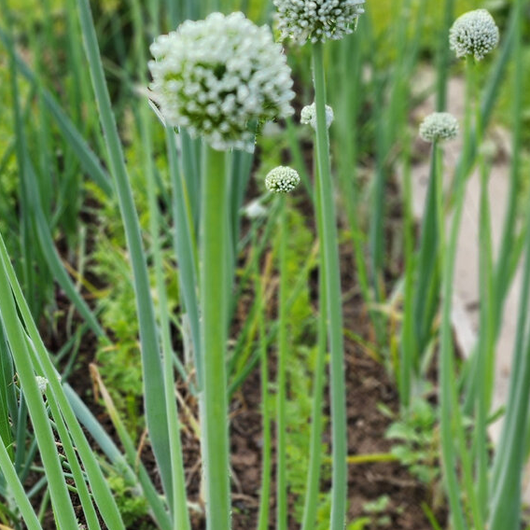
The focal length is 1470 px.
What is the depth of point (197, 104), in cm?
63.8
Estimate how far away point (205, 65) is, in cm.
63.7
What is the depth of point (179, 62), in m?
0.637
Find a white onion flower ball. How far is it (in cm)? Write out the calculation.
Location: (220, 78)
Opposite edges: (150, 61), (291, 96)
Apparent size = √((291 - 150)² + (96 - 61)²) = 145 px
Actual size ≈ 6.3 cm
Depth = focal length · actual size / apparent size = 1470 · 6.3 / 145 = 63.9 cm
